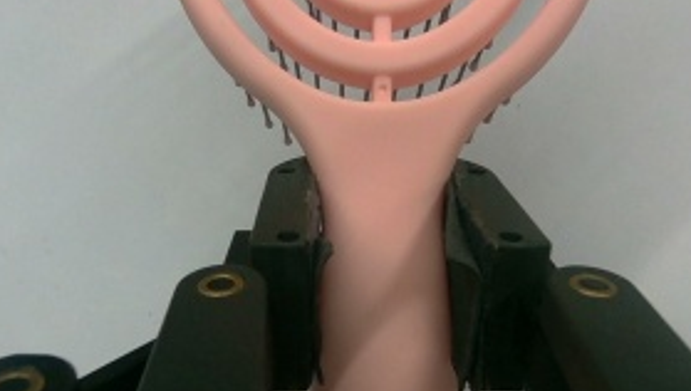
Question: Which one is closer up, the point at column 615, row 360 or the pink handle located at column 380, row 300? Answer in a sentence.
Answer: The point at column 615, row 360 is nearer the lens.

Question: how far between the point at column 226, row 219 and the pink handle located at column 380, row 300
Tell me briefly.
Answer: About 3.3 inches apart.

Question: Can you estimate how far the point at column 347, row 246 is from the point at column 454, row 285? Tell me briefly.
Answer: Approximately 0.8 inches.

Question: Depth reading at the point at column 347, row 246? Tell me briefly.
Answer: Maybe 3.8 inches.

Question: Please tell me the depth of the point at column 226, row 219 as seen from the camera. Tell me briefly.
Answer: Roughly 6.5 inches.

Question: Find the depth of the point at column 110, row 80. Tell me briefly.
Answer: Looks like 7.8 inches.

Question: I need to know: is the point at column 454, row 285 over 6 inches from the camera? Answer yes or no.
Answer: no

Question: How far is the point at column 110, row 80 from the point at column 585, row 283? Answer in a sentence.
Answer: The distance is about 7.1 inches.

